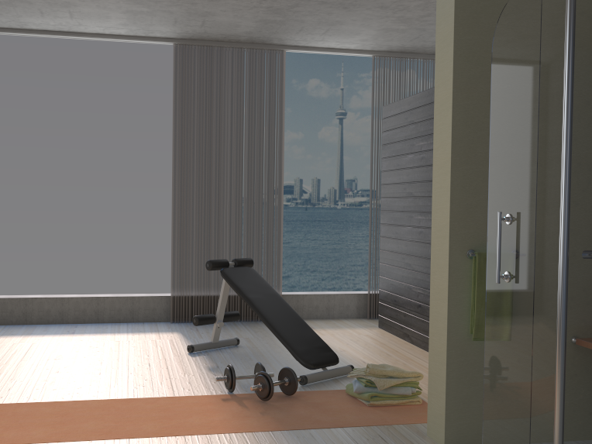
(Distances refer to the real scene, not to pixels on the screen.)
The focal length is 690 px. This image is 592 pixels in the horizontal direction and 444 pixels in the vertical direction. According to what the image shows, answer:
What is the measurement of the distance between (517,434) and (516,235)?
80 cm

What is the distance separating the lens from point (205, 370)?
485cm

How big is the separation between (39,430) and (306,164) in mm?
33951

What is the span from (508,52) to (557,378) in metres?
1.33

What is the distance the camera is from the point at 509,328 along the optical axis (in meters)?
2.88

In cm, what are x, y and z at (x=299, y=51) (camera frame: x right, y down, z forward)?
(3, -172, 695)

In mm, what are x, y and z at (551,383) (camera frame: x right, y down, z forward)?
(951, 604, 2603)

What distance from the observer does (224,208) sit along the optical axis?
6832 millimetres

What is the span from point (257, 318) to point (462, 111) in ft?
13.3

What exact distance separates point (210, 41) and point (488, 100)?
3.91 meters

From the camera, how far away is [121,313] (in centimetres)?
665

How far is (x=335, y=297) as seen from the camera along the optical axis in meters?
7.17

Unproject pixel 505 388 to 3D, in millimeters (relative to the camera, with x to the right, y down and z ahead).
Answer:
(874, 696, 2908)

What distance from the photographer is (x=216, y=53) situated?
6739mm

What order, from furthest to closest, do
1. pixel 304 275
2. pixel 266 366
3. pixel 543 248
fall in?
pixel 304 275 → pixel 266 366 → pixel 543 248

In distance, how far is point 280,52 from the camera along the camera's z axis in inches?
271

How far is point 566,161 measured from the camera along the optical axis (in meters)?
2.54

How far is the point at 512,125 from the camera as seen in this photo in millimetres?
2880

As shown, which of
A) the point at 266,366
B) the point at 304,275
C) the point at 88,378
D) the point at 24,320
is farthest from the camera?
the point at 304,275

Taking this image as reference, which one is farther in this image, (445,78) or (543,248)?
(445,78)

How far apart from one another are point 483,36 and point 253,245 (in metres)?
3.95

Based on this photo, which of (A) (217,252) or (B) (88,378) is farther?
(A) (217,252)
